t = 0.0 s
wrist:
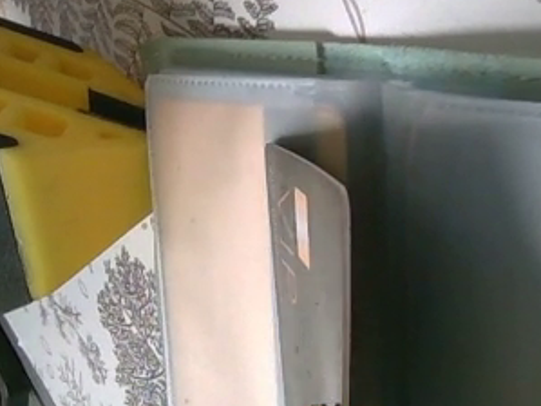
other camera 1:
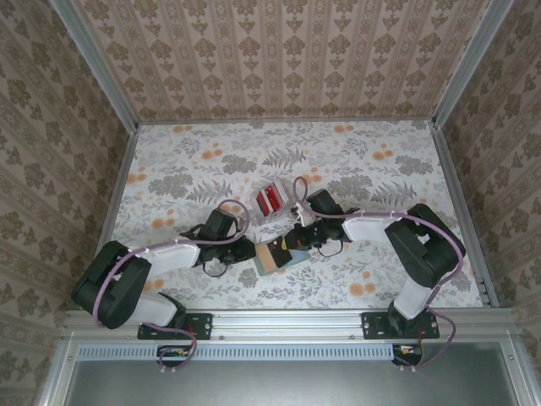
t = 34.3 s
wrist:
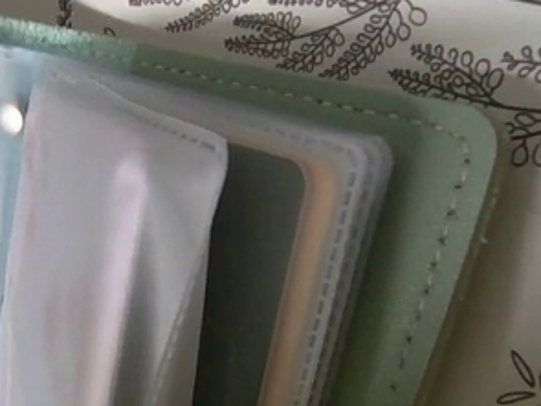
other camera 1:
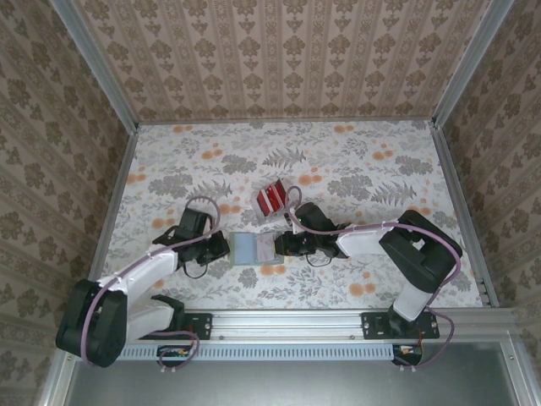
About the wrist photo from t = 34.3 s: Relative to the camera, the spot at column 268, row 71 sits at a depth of 0.102 m.
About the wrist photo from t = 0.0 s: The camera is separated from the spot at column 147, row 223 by 0.199 m.
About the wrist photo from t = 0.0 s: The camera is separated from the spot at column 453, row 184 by 0.100 m.
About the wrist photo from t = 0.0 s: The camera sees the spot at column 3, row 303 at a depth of 0.152 m.
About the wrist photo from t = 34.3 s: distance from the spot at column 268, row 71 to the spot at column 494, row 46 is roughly 0.029 m
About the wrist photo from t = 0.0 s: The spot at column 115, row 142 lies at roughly 0.152 m from the camera.
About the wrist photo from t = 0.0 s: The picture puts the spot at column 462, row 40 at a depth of 0.101 m.
